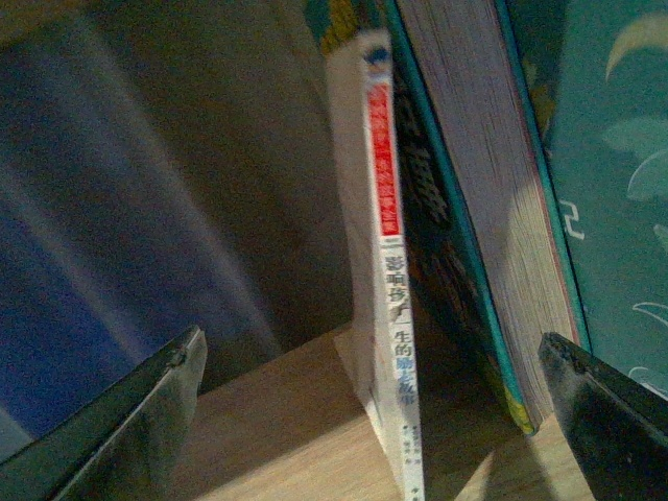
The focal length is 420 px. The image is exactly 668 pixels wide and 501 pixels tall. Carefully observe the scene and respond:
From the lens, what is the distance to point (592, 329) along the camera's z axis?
0.183 meters

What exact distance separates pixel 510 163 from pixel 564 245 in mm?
45

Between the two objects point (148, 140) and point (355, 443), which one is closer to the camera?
point (355, 443)

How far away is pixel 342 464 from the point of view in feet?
0.810

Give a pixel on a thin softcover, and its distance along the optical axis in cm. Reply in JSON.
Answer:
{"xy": [388, 314], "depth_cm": 14.0}

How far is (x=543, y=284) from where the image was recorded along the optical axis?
0.178m

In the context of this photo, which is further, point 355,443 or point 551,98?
point 355,443

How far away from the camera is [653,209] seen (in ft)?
0.405

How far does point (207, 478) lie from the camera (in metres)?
0.288

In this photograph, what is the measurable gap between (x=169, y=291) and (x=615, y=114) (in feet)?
1.397

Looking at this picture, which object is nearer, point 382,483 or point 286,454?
point 382,483

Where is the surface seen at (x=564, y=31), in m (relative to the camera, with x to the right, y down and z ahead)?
(0.069, -0.067, 0.123)

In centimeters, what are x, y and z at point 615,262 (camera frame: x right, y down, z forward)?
(10.2, 0.2, 14.9)

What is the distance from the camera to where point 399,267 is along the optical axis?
0.436 ft

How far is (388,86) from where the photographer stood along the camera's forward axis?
0.112 m

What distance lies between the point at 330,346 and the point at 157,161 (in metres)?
0.246

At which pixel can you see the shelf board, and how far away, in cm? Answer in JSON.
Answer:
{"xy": [272, 428], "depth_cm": 30.4}

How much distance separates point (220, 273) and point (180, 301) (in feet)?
0.174

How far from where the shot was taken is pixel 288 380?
35.4cm
